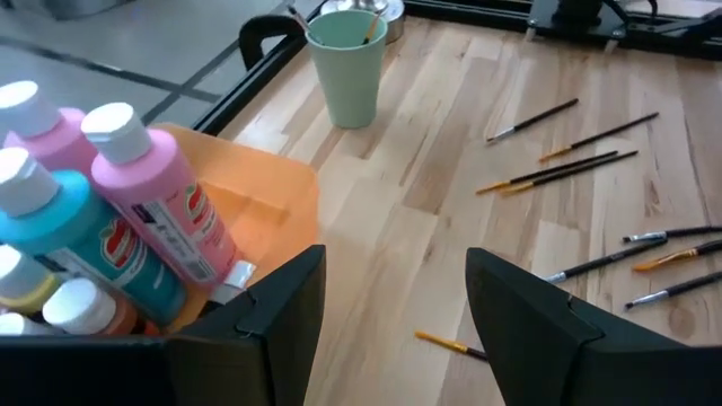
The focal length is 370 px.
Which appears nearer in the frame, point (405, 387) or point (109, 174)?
point (109, 174)

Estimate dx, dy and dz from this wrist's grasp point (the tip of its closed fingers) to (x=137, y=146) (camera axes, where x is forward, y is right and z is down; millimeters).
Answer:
(93, -137, -53)

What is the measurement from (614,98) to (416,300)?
1.201 ft

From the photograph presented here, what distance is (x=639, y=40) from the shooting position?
49.5cm

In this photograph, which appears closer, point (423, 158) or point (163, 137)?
point (163, 137)

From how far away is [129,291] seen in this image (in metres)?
0.240

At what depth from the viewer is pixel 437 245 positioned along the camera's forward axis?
326 millimetres

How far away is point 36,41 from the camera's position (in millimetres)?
2421

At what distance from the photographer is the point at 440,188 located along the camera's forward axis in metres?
0.366

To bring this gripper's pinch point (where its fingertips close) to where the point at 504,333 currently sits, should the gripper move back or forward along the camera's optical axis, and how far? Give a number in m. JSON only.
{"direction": "back", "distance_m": 0.027}

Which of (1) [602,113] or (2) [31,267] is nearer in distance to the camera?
(2) [31,267]

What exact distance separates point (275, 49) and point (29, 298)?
16.66 inches

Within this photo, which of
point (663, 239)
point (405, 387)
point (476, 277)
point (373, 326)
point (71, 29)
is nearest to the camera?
point (476, 277)

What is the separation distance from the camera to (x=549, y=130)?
412 mm

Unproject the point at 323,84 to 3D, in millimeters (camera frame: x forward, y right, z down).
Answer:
(391, -43, -131)

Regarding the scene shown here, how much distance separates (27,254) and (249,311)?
197 millimetres

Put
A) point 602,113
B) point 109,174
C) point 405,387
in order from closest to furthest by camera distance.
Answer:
1. point 109,174
2. point 405,387
3. point 602,113

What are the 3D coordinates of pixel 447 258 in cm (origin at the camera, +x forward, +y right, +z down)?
(31.7, 7.3, 4.5)

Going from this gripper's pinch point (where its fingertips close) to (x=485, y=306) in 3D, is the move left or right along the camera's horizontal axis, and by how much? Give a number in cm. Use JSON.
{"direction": "right", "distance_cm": 2.1}

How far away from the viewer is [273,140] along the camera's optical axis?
423mm

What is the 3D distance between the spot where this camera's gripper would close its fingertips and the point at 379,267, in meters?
0.208

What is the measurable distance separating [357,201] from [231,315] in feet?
0.971

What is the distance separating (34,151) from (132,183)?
7.6cm

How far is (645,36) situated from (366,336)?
0.546m

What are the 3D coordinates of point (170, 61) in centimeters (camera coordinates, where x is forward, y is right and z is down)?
(217.2, -115.3, -86.9)

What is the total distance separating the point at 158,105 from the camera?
189.8 cm

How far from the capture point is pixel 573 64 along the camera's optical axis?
48.9 centimetres
